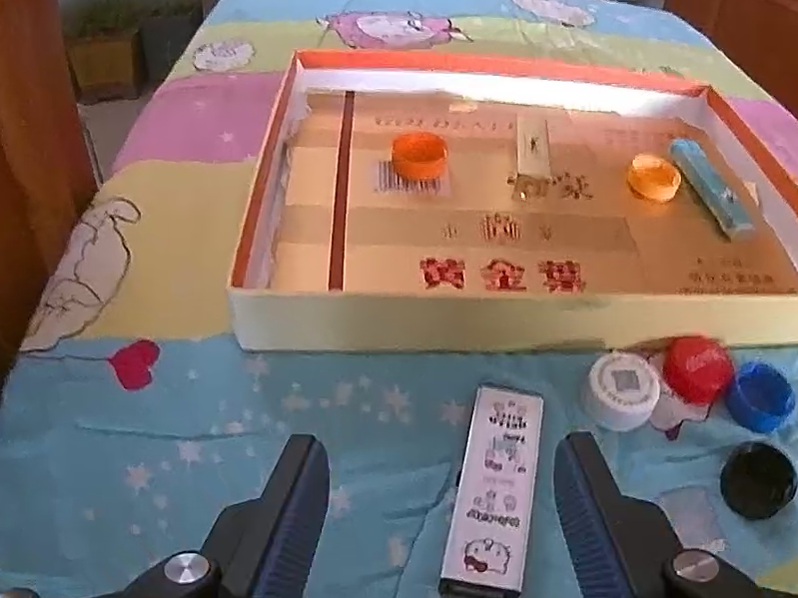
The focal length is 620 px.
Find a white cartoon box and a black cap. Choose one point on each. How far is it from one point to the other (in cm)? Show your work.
White cartoon box: pixel (493, 490), depth ≈ 19.1 cm
Black cap: pixel (758, 478), depth ≈ 20.0 cm
Offset across the image ≈ 10.1 cm
Depth offset = 20.0 - 19.1 = 0.9 cm
Straight-line distance = √(offset across the image² + depth offset²) = √(10.1² + 0.9²) = 10.1 cm
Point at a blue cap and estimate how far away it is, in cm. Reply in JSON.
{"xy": [761, 395], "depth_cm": 23.6}
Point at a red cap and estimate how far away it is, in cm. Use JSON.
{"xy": [696, 366], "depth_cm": 23.6}
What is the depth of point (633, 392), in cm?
22.2
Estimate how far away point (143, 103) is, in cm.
164.5
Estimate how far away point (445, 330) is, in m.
0.234
